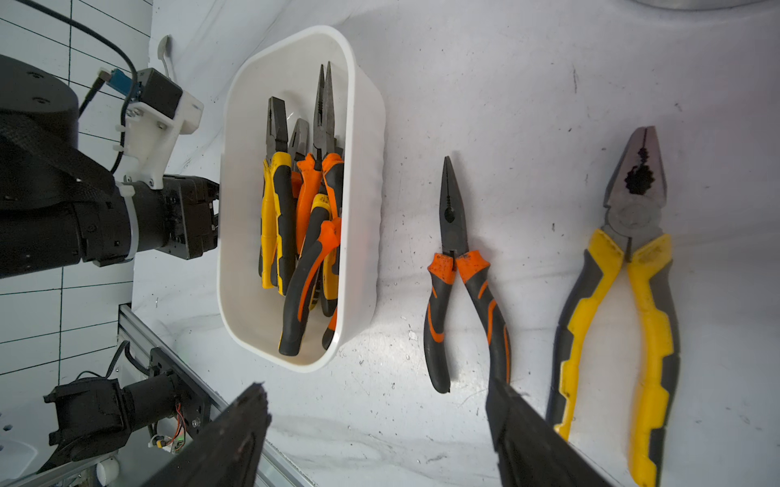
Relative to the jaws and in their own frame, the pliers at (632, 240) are 13 cm to the right, 3 cm up and 7 cm forward.
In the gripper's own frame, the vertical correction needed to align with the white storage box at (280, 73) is 11 cm up.
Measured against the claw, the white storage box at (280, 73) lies left.
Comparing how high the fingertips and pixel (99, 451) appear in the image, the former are higher.
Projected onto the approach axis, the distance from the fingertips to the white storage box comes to 23 cm.
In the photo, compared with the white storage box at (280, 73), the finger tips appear lower.
